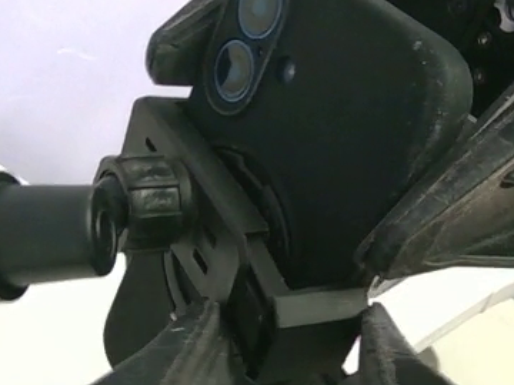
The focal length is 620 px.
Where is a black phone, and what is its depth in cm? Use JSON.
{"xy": [333, 90], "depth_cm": 13.8}
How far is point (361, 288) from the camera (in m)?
0.138
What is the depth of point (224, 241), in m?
0.145
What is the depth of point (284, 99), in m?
0.148
